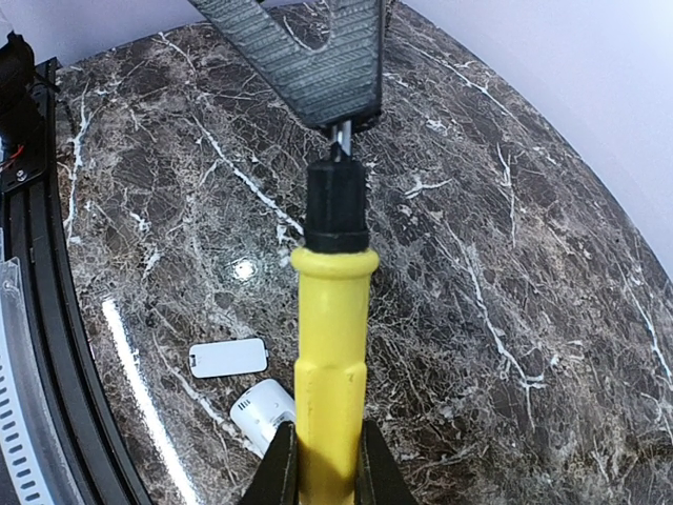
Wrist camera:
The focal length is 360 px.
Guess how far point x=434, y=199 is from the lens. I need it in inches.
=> 15.0 in.
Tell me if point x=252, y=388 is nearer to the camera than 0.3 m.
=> Yes.
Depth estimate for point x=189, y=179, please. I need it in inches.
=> 13.8 in.
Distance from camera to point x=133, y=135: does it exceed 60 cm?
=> No.
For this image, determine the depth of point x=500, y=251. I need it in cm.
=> 36.0 cm.
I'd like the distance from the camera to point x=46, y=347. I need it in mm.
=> 247 mm.
